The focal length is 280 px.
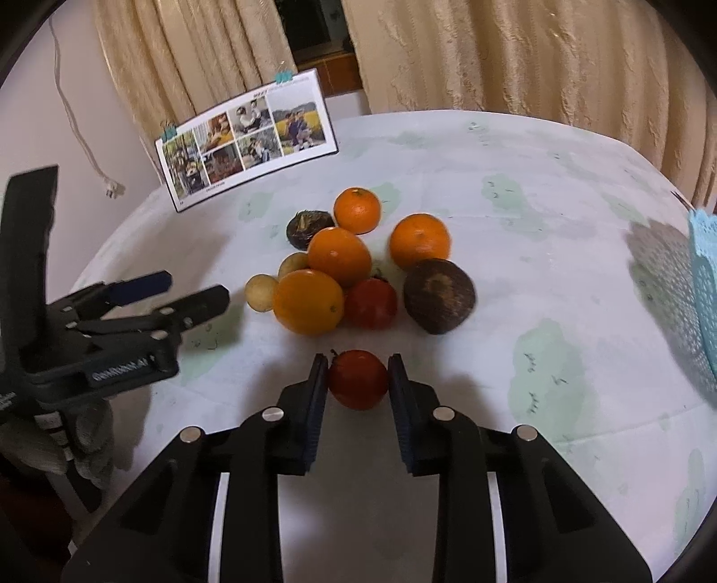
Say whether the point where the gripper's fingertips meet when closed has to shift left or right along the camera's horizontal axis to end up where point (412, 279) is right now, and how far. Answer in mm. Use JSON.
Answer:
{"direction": "right", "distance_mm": 29}

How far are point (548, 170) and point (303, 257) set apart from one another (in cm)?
29.5

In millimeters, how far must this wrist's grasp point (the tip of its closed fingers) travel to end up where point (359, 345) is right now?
25

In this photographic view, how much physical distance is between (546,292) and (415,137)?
32.2cm

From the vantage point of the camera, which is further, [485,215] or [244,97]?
[244,97]

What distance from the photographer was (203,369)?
0.534ft

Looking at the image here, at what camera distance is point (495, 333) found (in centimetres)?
13.7

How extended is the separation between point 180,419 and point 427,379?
0.510 ft

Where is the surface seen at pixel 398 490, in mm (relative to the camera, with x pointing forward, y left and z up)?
(98, -19, -87)

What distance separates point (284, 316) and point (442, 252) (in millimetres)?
100

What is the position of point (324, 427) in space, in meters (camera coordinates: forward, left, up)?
(0.126, 0.016, -0.067)

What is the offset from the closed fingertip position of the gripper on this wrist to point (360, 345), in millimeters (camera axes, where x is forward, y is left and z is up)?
(24, -2, 8)

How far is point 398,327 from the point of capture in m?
0.155

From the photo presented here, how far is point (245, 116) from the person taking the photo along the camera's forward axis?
334mm

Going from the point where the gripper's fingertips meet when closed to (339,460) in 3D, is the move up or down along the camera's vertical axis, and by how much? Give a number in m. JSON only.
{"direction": "down", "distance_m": 0.042}

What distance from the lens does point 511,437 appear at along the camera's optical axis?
64mm

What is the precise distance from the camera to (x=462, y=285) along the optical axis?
5.38 inches

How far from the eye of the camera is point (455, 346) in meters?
0.139

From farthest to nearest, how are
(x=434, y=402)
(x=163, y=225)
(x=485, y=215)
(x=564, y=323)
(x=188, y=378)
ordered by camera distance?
(x=163, y=225)
(x=485, y=215)
(x=188, y=378)
(x=564, y=323)
(x=434, y=402)

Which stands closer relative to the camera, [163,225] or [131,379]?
[131,379]

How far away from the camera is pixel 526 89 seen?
1.498 feet

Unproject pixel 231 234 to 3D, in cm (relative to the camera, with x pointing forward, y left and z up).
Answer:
(27.8, 13.7, 6.6)

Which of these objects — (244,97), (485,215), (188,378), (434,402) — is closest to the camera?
(434,402)

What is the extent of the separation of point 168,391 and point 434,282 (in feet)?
0.628

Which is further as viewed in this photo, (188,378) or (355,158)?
(355,158)

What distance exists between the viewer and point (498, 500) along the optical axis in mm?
82

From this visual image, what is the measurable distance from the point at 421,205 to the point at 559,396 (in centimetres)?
19.0
